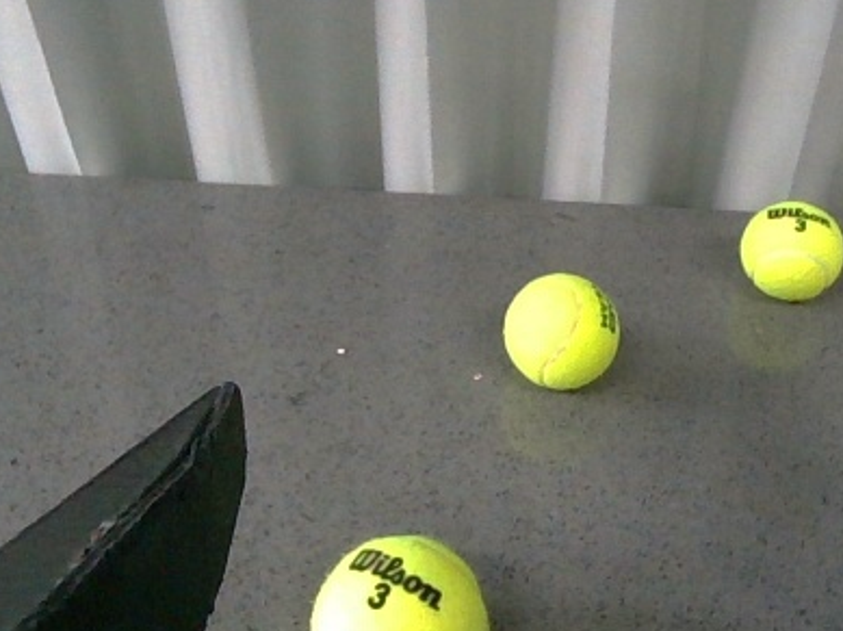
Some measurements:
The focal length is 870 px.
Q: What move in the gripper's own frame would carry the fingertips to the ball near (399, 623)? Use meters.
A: 0.050 m left; 0.208 m down; 0.124 m forward
